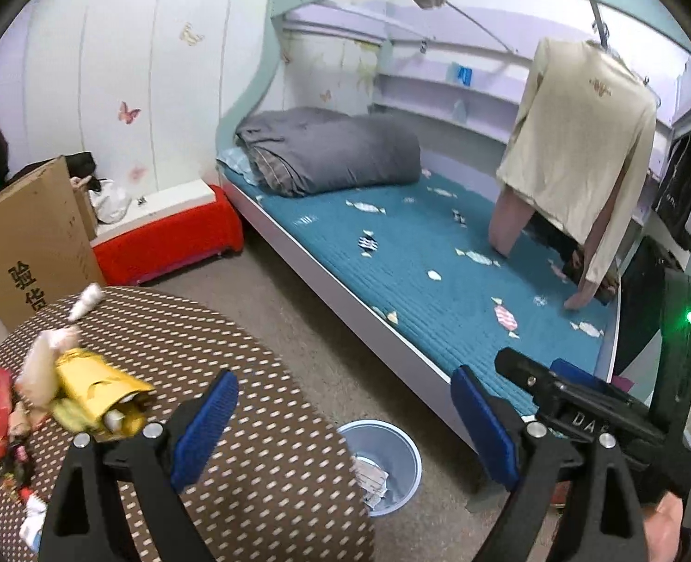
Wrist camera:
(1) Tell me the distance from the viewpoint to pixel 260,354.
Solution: It's roughly 25.7 centimeters from the lens.
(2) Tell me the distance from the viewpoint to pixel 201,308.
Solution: It's roughly 29.0 centimeters from the lens.
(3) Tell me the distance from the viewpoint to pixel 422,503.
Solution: It's roughly 67.7 centimeters from the lens.
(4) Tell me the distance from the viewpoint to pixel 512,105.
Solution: It's roughly 111.6 centimeters from the lens.
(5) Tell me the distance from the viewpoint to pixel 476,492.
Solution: It's roughly 69.5 centimeters from the lens.
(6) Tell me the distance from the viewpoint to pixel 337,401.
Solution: It's roughly 96.0 centimeters from the lens.
